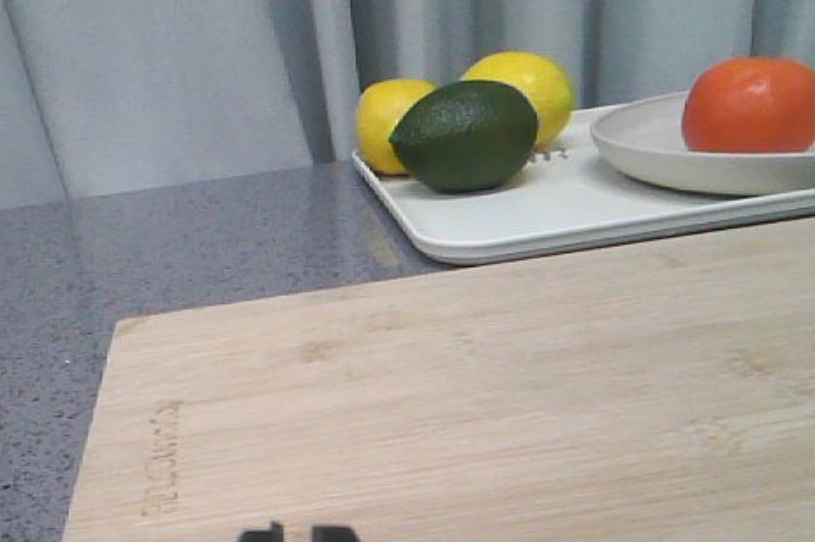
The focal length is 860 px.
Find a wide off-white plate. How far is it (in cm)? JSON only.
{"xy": [659, 166], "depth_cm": 46.7}
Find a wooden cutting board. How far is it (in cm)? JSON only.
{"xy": [588, 453], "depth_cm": 23.7}
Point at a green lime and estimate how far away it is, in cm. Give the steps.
Pixel: (467, 136)
Edges: (391, 136), (535, 136)
Size in pixels = 535 − 391 = 144 px
Actual size ≈ 8.4 cm
Distance = focal length × actual size ÷ size in pixels = 860 × 8.4 ÷ 144 = 50.2 cm
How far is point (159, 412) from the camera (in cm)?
28.8
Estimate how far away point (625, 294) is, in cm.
33.2
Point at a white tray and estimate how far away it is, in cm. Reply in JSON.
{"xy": [569, 201], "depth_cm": 49.2}
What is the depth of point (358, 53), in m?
0.67
